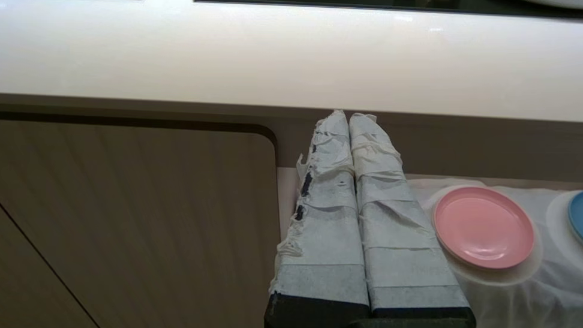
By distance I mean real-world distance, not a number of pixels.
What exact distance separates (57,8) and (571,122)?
734mm

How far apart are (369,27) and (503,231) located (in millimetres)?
529

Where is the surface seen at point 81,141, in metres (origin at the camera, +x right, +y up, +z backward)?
(-0.255, 0.028, -0.491)

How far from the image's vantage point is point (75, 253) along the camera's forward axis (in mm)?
682

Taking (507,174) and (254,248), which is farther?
(254,248)

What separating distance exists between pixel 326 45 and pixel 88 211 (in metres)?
0.42

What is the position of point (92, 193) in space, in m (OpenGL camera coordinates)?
(-0.276, -0.042, -0.563)

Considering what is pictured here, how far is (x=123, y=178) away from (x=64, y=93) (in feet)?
0.43

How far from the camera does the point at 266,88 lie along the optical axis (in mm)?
454

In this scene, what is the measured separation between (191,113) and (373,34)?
0.937ft

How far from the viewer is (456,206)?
84.8cm

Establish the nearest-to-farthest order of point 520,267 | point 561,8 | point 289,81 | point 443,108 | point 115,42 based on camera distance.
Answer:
1. point 443,108
2. point 289,81
3. point 115,42
4. point 561,8
5. point 520,267

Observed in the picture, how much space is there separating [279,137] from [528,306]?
623 millimetres

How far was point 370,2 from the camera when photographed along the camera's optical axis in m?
0.64

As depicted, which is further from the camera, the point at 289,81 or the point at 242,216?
the point at 242,216

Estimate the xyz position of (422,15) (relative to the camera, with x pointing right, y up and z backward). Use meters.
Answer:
(0.208, 0.234, -0.600)

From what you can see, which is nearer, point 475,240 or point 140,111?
point 140,111

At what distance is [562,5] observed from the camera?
597 mm

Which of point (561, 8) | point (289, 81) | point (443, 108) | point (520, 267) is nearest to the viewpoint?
point (443, 108)

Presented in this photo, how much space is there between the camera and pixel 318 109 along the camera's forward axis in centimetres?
42.8

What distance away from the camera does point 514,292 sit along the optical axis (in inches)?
28.80

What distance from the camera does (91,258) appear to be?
0.69m

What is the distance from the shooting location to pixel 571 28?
1.854 ft
